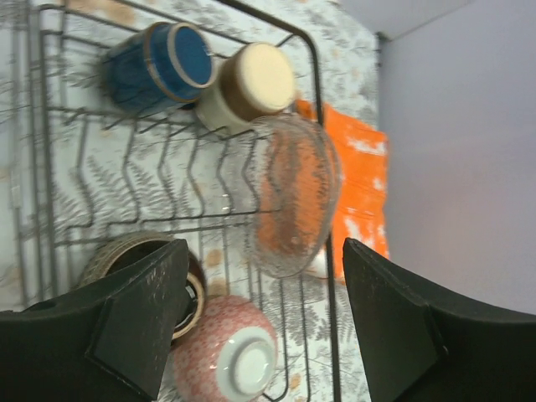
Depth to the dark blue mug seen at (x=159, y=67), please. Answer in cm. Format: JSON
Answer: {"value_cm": 24.2}
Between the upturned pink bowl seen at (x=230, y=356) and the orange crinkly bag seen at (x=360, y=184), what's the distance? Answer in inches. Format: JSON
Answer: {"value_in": 12.5}
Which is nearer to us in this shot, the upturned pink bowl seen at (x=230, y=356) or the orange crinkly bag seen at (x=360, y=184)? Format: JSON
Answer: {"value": "upturned pink bowl"}
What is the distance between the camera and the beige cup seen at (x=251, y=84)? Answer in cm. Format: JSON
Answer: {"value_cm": 28.7}
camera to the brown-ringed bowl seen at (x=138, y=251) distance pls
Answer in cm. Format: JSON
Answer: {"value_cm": 26.4}
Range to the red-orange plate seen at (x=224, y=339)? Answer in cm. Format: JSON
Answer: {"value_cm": 30.5}
